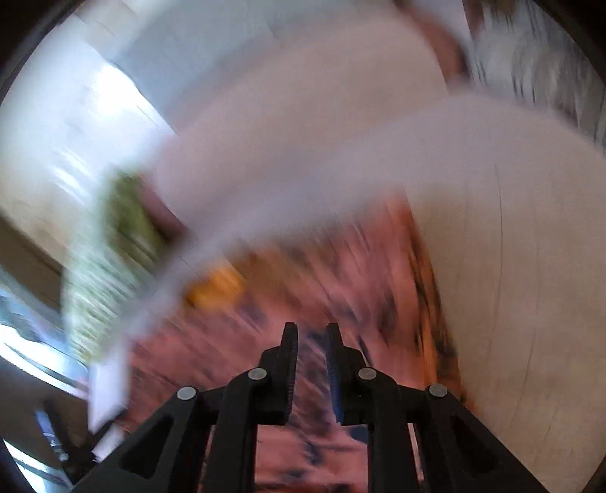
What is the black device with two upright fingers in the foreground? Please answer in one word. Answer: Gripper
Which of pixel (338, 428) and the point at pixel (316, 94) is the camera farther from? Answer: point at pixel (316, 94)
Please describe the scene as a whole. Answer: The view looks past the two dark fingers of a gripper towards a crumpled, patterned piece of pinkish-red fabric on a pale surface. Other soft-looking items, including something green and white on the left, appear blurred around it. Much of the image is out of focus.
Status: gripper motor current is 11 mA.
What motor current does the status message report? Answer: The reported gripper motor current is 11 mA.
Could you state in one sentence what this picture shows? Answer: The picture shows a black two-fingered gripper in front of patterned reddish fabric lying on a pale surface, with a blurred background.
